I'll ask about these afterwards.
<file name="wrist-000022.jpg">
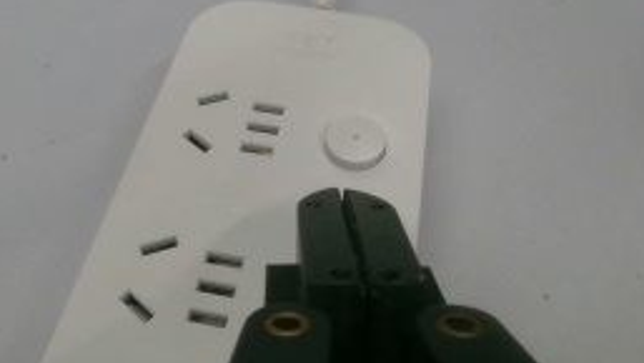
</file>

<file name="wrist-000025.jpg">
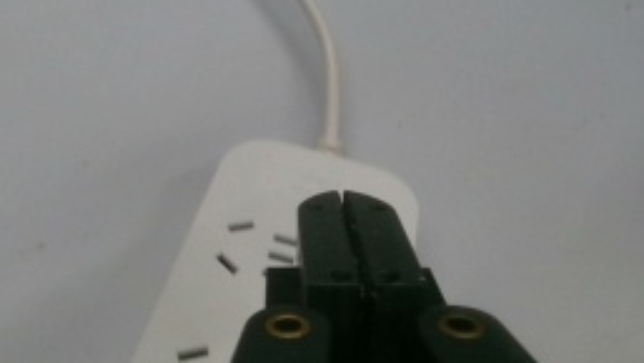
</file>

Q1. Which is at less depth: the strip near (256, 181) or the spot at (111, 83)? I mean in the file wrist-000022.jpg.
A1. the strip near (256, 181)

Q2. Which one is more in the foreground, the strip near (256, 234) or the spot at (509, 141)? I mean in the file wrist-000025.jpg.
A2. the strip near (256, 234)

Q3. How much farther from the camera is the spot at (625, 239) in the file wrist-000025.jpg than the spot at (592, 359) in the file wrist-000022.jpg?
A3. 95 millimetres

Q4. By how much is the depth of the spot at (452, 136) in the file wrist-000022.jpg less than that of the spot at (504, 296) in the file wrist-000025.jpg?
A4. 29 millimetres

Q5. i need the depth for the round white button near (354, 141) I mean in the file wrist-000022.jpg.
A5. approximately 125 millimetres

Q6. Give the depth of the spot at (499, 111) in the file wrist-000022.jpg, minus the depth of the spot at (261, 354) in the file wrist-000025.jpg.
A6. 114 millimetres

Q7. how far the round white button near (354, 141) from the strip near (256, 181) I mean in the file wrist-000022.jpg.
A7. approximately 24 millimetres

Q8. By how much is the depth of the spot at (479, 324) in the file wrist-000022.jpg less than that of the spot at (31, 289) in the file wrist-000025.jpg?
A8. 96 millimetres

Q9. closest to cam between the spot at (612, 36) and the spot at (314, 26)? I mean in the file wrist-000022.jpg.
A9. the spot at (314, 26)

